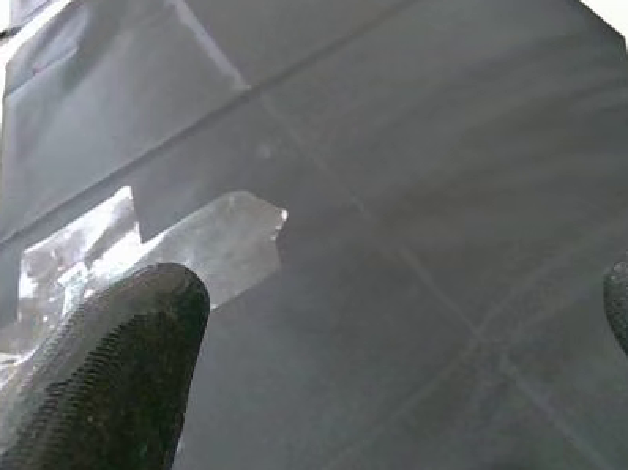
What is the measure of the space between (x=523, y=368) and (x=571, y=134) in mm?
95

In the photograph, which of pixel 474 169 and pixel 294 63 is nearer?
pixel 474 169

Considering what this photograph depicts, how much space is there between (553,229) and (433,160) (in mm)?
60

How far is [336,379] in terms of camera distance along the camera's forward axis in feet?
0.659

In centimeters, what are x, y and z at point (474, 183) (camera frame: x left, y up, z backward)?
(-5.8, 1.8, -23.0)

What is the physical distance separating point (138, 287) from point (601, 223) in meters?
0.160

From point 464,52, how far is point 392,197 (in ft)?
0.294

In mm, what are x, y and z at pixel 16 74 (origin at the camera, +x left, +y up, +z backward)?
(231, 125, -518)

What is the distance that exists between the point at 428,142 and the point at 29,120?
0.989ft

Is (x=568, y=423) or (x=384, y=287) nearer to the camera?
(x=568, y=423)

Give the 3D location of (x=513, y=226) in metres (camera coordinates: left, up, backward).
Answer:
(-0.067, 0.003, -0.211)

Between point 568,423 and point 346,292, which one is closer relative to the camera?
point 568,423

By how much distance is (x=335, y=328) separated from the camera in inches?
8.41

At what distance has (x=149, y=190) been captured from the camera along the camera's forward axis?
315 millimetres

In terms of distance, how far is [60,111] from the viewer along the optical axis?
0.430 metres

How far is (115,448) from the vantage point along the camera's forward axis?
0.072 meters

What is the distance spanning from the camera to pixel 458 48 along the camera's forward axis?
0.290 metres

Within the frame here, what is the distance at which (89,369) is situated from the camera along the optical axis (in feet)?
0.227

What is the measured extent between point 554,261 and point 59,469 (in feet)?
0.545

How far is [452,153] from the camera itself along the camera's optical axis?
0.245 metres

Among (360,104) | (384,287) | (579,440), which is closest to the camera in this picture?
(579,440)

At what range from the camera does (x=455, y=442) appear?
17.3 cm

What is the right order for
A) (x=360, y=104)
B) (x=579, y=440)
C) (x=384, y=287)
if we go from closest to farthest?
(x=579, y=440) < (x=384, y=287) < (x=360, y=104)
